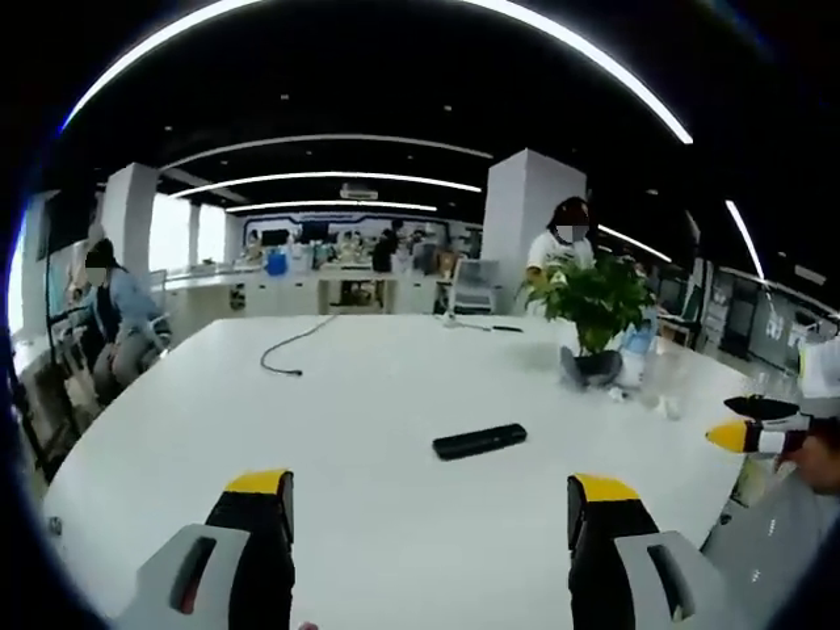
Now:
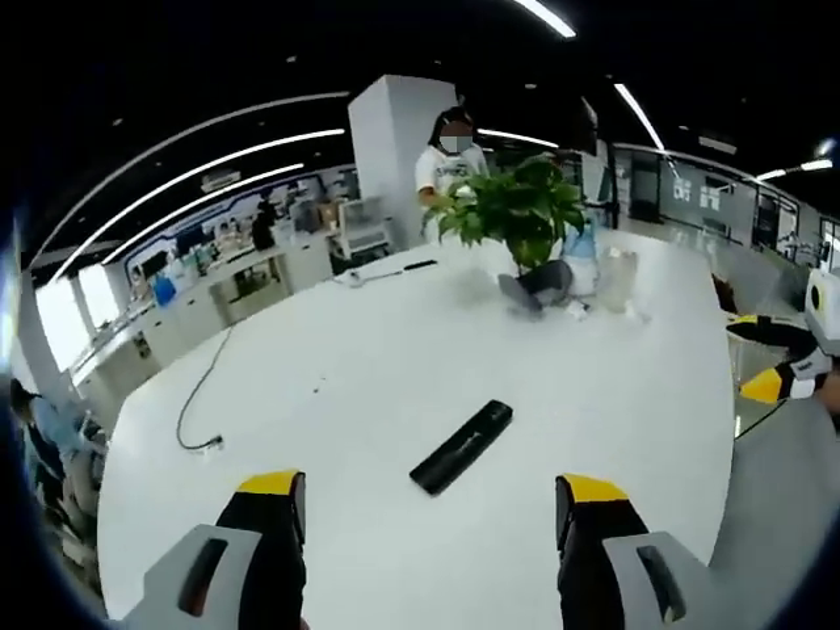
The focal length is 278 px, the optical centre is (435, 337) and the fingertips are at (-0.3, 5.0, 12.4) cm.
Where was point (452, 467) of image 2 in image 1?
[467, 450]
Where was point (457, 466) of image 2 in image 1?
[471, 451]
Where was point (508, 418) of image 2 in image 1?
[522, 438]
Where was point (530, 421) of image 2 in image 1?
[539, 448]
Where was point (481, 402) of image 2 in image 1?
[508, 424]
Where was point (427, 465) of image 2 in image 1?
[449, 441]
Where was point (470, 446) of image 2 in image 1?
[489, 444]
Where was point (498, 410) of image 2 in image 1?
[518, 431]
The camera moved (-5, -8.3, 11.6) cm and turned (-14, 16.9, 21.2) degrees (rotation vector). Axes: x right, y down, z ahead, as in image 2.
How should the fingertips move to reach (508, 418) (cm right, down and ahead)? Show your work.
Same point in image 1: (522, 438)
Lens distortion: small
With the camera's turn undone = (522, 438) rotated by (14, -16.9, -21.2) degrees = (452, 344)
Disparity in y = 344 - 418 = -74 px
Pixels from centre = 344 - 337 = 7 px
Depth = (focal length · move down - pixels from centre · move ahead) / disparity = (278 · (-8.3) - 7 · 11.6) / (-74) = (-2307.4 - 81.2) / (-74) = -2388.6 / (-74) = 32.3 cm
Right of the camera ≈ 9.0 cm
Down from the camera ≈ 9.9 cm
From the fingertips = (right, down, depth) - fingertips = (9.0, 9.9, 32.3) - (-0.3, 5.0, 12.4) = (9.3, 4.9, 19.9) cm
Between the fingers? no
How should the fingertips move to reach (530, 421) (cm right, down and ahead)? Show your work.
Same point in image 1: (539, 448)
Lens distortion: significant, but it mostly cancels in the depth
With the camera's turn undone = (539, 448) rotated by (14, -16.9, -21.2) degrees = (468, 346)
Disparity in y = 346 - 421 = -75 px
Pixels from centre = 346 - 337 = 9 px
Depth = (focal length · move down - pixels from centre · move ahead) / disparity = (278 · (-8.3) - 9 · 11.6) / (-75) = (-2307.4 - 104.4) / (-75) = -2411.8 / (-75) = 32.2 cm
Right of the camera ≈ 12.0 cm
Down from the camera ≈ 10.6 cm
From the fingertips = (right, down, depth) - fingertips = (12.0, 10.6, 32.2) - (-0.3, 5.0, 12.4) = (12.3, 5.6, 19.8) cm
Between the fingers? no
